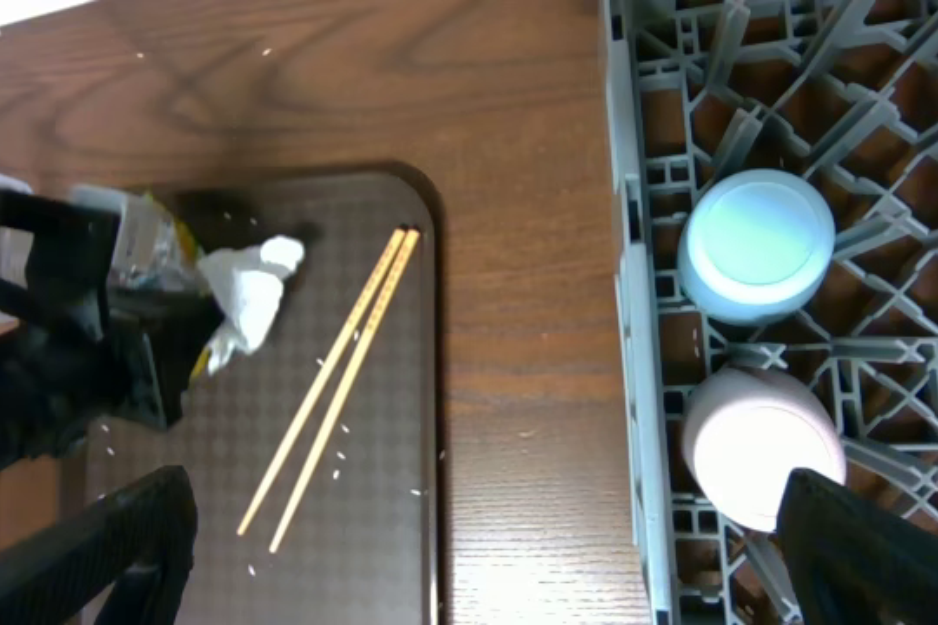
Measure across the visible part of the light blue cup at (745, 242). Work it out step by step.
Physical span ≈ 5.6 cm
Endpoints: (690, 221), (824, 274)
Span in pixels = √((824 - 690)² + (274 - 221)²) = 144 px
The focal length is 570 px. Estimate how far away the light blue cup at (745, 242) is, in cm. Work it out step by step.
Distance = focal length × physical span / span in pixels = 570 × 5.6 / 144 = 22.2 cm
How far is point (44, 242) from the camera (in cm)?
29.2
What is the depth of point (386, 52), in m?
0.39
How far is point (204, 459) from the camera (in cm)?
40.4
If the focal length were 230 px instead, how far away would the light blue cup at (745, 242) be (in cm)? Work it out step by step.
Distance = focal length × physical span / span in pixels = 230 × 5.6 / 144 = 8.9 cm
